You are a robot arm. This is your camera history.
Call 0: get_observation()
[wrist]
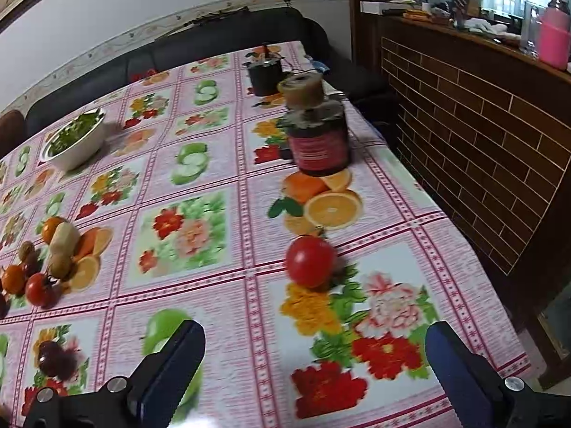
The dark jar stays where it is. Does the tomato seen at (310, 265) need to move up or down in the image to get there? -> Up
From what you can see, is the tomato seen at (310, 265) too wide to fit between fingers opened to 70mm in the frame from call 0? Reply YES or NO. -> NO
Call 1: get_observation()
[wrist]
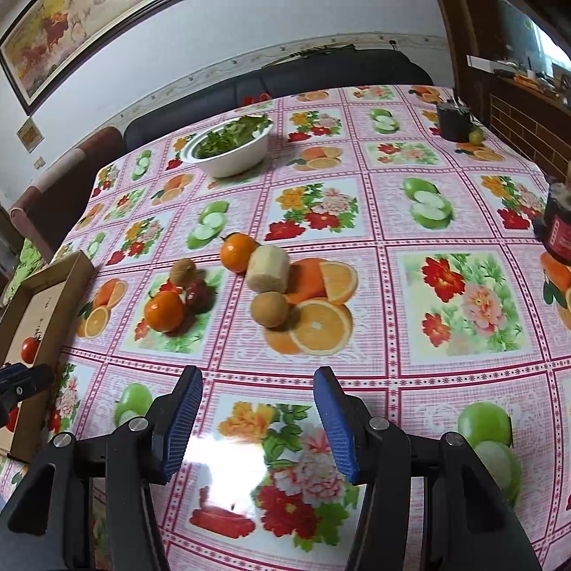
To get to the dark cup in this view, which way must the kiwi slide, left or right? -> Right
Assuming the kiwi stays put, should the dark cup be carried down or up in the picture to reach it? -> Down
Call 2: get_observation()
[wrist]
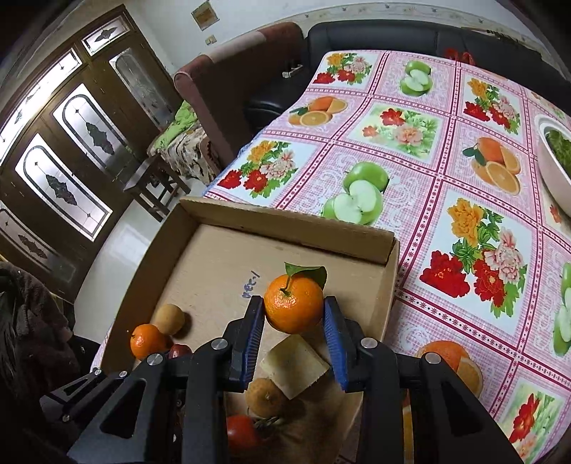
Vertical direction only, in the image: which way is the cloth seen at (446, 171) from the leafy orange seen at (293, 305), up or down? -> Up
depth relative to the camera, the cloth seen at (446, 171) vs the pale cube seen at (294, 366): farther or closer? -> Farther
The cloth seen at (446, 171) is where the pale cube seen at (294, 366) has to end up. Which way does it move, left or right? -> Right
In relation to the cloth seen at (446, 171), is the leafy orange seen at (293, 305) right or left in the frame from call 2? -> Left
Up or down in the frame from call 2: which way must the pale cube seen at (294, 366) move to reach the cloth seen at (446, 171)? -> Up
